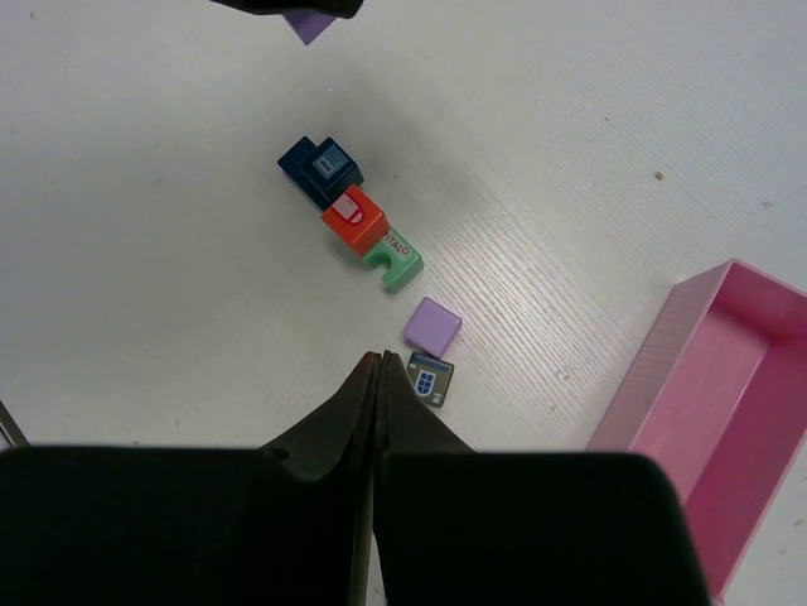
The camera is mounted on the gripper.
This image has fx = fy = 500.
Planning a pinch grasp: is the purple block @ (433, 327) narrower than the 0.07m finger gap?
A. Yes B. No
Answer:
A
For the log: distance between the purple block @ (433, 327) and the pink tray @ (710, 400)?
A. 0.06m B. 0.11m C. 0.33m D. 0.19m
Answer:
D
